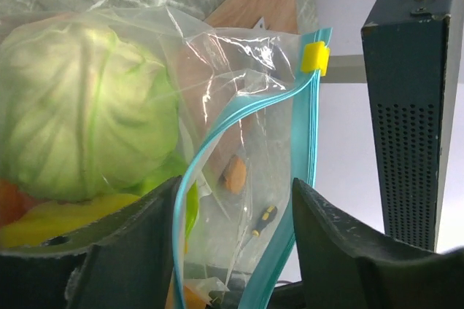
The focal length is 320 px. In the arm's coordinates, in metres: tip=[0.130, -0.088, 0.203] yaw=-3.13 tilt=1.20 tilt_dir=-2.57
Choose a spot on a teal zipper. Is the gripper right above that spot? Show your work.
Teal zipper: pixel (250, 302)
Going straight down, the gripper lands at: (80, 144)
Offset right in the picture ≈ -0.019 m, ignoring height (the point only appears right of the landing spot because of the viewpoint)
Offset up in the picture ≈ -0.051 m
Picture right, in the arm's axes = (cos(yaw), sin(yaw)) = (cos(-3.13), sin(-3.13)) = (-1.000, -0.012)
Picture up, in the arm's axes = (-sin(yaw), cos(yaw)) = (0.012, -1.000)
Move = offset right * picture right + offset up * picture up = -0.019 * (-1.000, -0.012) + (-0.051) * (0.012, -1.000) = (0.018, 0.051) m
Target = tip + move = (0.130, -0.088) + (0.018, 0.051) = (0.148, -0.037) m
Distance to move = sqrt(0.018^2 + 0.051^2) = 0.054 m
Lined up (within 0.02 m)? 0.054 >= 0.02, so no
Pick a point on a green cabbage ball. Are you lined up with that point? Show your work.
Green cabbage ball: pixel (78, 122)
Going straight down, the gripper lands at: (80, 144)
Offset right in the picture ≈ 0.003 m
Offset up in the picture ≈ 0.013 m
Picture right, in the arm's axes = (cos(yaw), sin(yaw)) = (cos(-3.13), sin(-3.13)) = (-1.000, -0.012)
Picture up, in the arm's axes = (-sin(yaw), cos(yaw)) = (0.012, -1.000)
Move = offset right * picture right + offset up * picture up = 0.003 * (-1.000, -0.012) + 0.013 * (0.012, -1.000) = (-0.003, -0.013) m
Target = tip + move = (0.130, -0.088) + (-0.003, -0.013) = (0.127, -0.101) m
Distance to move = sqrt((-0.003)^2 + (-0.013)^2) = 0.013 m
Lined up (within 0.02 m)? 0.013 < 0.02, so yes
